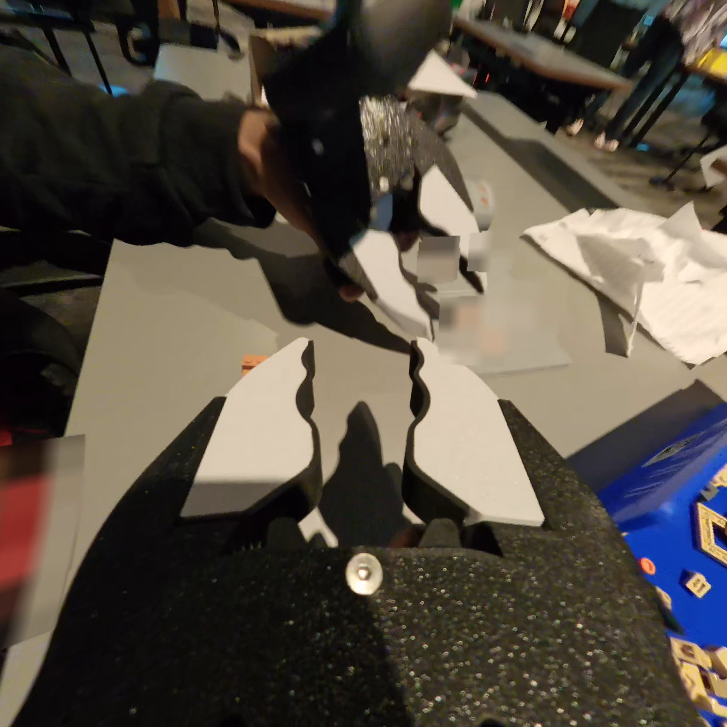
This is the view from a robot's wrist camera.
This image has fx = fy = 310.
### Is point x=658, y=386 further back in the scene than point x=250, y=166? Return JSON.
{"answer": true}

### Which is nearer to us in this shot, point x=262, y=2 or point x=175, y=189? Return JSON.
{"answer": "point x=175, y=189"}

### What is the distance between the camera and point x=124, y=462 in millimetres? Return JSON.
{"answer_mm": 168}

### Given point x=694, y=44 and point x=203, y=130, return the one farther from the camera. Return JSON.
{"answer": "point x=694, y=44"}

